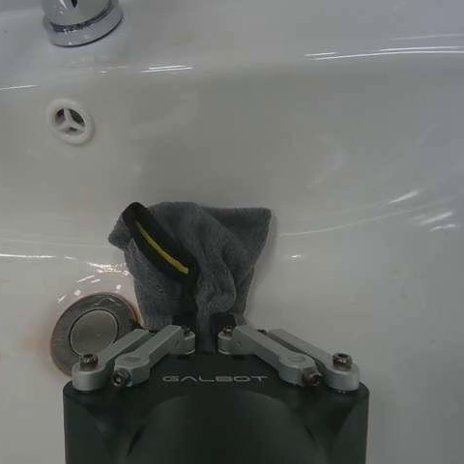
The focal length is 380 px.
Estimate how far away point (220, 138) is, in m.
0.218
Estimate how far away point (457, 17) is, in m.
0.170
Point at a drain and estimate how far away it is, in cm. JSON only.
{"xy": [70, 123], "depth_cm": 22.2}
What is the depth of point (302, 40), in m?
0.189
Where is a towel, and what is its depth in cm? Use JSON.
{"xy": [192, 253], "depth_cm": 21.4}
